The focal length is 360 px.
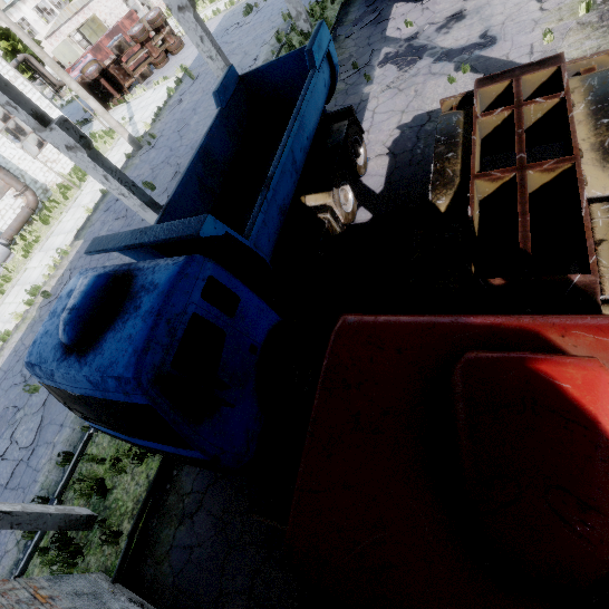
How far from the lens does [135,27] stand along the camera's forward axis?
2510cm

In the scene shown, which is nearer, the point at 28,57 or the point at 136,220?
the point at 136,220

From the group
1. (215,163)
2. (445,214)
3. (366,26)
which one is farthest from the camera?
(366,26)

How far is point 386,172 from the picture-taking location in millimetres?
8904

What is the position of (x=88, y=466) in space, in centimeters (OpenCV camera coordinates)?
(-503, 376, 874)

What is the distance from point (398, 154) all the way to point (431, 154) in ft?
2.92

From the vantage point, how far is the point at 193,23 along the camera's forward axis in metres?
10.4

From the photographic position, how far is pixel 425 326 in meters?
2.49

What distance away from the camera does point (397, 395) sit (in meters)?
2.32

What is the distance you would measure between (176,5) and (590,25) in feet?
36.0

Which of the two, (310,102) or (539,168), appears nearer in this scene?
(539,168)

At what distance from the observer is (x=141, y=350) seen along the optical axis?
3965mm

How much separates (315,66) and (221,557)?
929cm

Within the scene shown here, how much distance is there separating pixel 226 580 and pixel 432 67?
1321 cm

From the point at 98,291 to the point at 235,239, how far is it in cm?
186

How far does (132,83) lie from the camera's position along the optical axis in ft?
88.8

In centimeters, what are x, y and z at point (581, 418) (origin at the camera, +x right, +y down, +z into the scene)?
(124, 51, 160)

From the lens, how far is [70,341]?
450 cm

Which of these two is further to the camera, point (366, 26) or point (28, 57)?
point (28, 57)

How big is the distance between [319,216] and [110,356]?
14.7 feet

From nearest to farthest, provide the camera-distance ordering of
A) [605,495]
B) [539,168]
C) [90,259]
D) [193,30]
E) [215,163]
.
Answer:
[605,495]
[539,168]
[215,163]
[193,30]
[90,259]

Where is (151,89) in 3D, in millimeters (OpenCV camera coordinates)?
(-10766, -15171, 24601)

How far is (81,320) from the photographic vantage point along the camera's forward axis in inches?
176
